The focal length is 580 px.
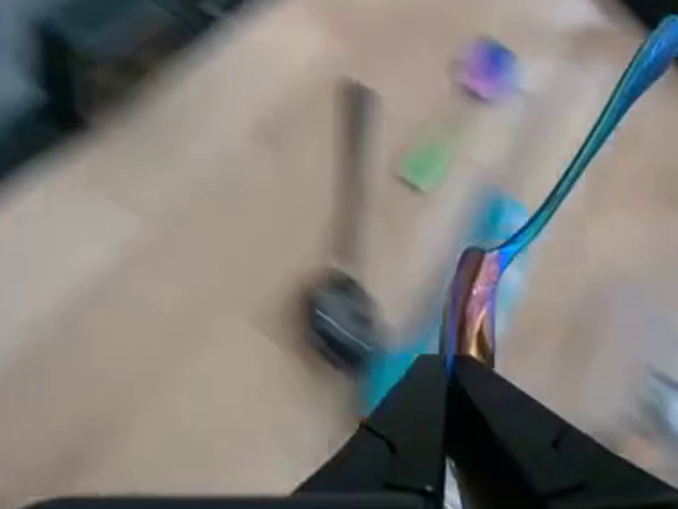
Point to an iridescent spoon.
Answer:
(580,163)

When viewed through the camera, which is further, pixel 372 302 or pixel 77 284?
pixel 372 302

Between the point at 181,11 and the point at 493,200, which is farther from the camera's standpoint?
the point at 493,200

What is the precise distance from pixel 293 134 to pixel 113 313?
0.120 m

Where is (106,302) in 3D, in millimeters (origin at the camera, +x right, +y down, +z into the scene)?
(-87, 18, 225)

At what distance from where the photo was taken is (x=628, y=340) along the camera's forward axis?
34.4 centimetres

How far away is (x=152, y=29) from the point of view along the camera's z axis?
21.7cm

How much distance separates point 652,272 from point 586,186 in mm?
75

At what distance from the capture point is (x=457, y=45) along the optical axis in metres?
0.365

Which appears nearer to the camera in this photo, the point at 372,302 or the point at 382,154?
the point at 372,302

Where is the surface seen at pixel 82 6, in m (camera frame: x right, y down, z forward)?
(-0.085, -0.083, 0.204)

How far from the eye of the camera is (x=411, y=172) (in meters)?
0.313

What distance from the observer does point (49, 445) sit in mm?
201

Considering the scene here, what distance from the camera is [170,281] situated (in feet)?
0.779

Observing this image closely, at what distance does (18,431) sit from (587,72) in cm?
41.6

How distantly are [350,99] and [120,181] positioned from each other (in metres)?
0.128

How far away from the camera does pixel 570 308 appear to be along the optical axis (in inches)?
13.02

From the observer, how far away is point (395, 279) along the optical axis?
0.934 feet
